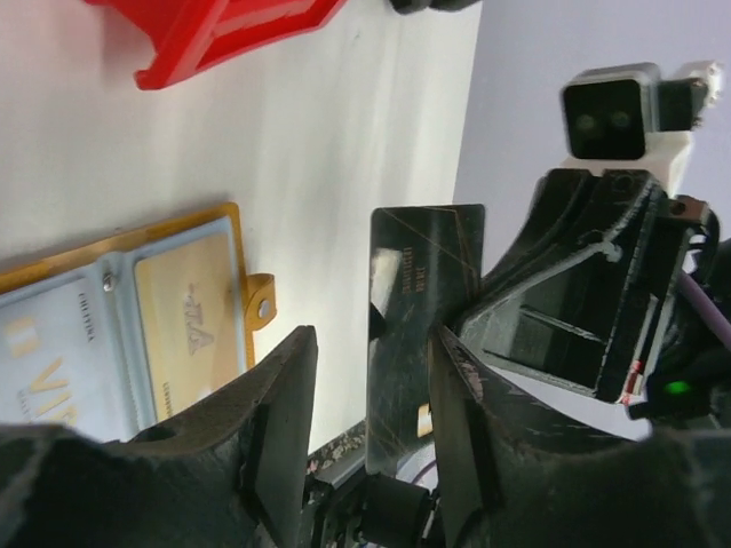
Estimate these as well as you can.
**If someone at the camera is told to take the leftmost of the two, which do they pick, the silver VIP card near (10,362) or the gold card near (185,279)?**
The silver VIP card.

**If a vertical line swept across the image from right to left, which would it hit last: the gold card near (185,279) or the silver VIP card near (10,362)?**
The silver VIP card.

**If a banner gradually covered the image from the bottom up, which of the silver VIP card near (10,362) or the gold card near (185,279) would be hidden first?**
The silver VIP card.

